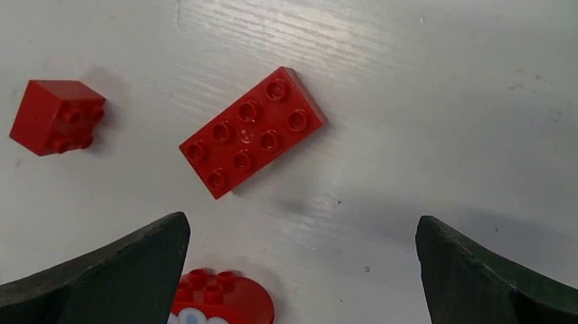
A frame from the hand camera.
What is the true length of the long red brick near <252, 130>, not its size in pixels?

Roughly 64 mm.

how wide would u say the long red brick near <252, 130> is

Roughly 31 mm.

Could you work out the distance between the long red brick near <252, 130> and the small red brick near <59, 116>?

Roughly 91 mm.

